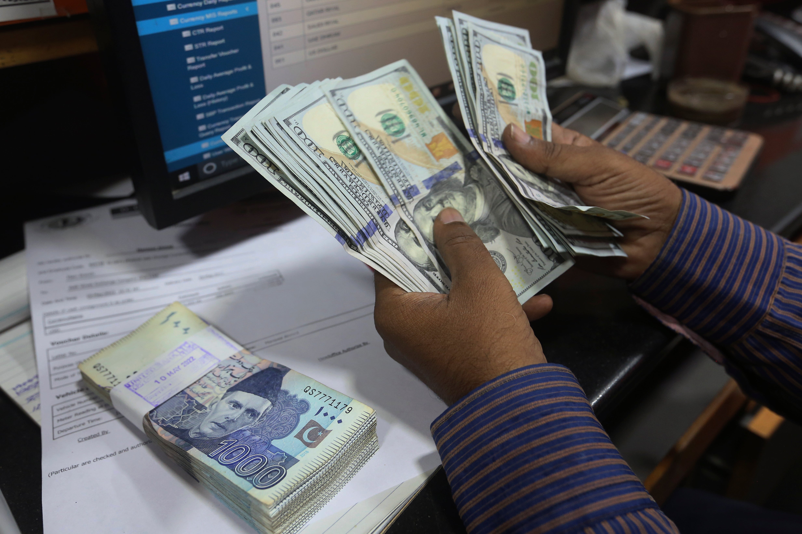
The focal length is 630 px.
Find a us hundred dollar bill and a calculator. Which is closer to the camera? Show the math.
Us hundred dollar bill: at (438, 170), depth ≈ 34.3 cm
Calculator: at (665, 141), depth ≈ 50.1 cm
Comparison: 34.3 < 50.1
Closer to the camera: us hundred dollar bill
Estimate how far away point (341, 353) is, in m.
0.321
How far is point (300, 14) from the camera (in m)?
0.353
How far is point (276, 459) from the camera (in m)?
0.250
